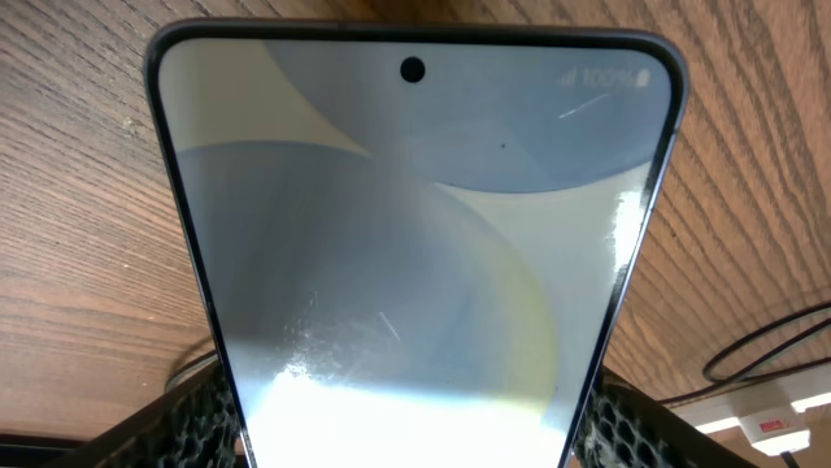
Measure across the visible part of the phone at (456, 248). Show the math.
Actual span ≈ 7.2 cm
Edge pixels: (189, 242), (636, 253)
Span in pixels = √((636 - 189)² + (253 - 242)²) = 447 px
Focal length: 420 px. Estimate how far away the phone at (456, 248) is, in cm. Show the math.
Depth = focal length · actual span / span in pixels = 420 · 7.2 / 447 = 6.8 cm
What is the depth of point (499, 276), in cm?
7.0
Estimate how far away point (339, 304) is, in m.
0.07
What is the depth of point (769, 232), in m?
0.20
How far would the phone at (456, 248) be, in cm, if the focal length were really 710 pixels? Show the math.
Depth = focal length · actual span / span in pixels = 710 · 7.2 / 447 = 11.4 cm
